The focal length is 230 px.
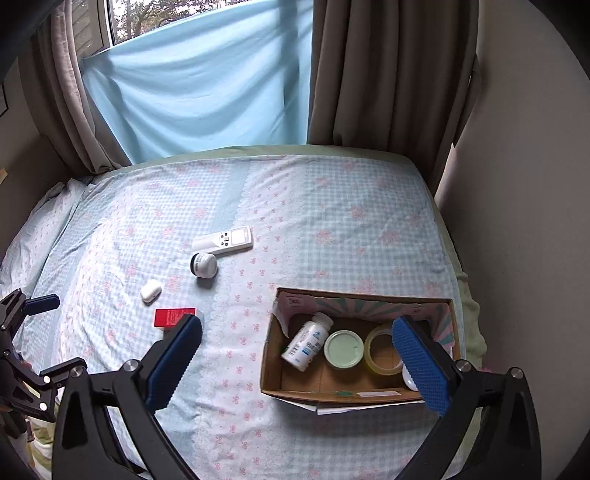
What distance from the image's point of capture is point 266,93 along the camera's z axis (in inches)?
31.14

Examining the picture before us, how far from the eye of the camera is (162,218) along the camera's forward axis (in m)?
0.600

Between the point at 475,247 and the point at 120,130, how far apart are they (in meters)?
1.725

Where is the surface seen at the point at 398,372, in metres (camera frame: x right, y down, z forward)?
(0.177, 0.206, 0.320)

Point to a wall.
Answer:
[516,185]

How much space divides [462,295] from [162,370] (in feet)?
1.894

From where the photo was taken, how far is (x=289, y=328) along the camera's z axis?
0.412 meters

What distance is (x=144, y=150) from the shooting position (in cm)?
97.0

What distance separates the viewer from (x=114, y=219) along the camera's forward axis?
618mm

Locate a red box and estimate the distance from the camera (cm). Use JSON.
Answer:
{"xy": [172, 316], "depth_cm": 39.9}

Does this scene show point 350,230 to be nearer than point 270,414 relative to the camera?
No

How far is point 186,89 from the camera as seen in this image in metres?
0.739

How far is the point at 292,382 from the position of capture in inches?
13.91

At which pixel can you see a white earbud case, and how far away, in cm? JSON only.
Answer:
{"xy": [150, 291], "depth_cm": 45.2}

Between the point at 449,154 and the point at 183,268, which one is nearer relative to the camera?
the point at 183,268

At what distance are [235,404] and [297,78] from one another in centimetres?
107.5

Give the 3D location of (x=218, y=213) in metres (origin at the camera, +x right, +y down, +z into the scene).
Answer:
(-0.212, -0.107, 0.596)

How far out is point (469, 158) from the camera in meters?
0.557

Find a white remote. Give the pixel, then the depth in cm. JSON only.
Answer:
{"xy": [223, 241], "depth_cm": 52.4}

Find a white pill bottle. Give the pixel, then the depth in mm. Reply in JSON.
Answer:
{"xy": [306, 342], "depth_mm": 353}

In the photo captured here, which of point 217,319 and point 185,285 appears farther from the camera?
point 185,285

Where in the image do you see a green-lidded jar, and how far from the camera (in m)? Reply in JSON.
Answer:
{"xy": [344, 349], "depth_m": 0.351}

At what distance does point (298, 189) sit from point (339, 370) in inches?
18.82
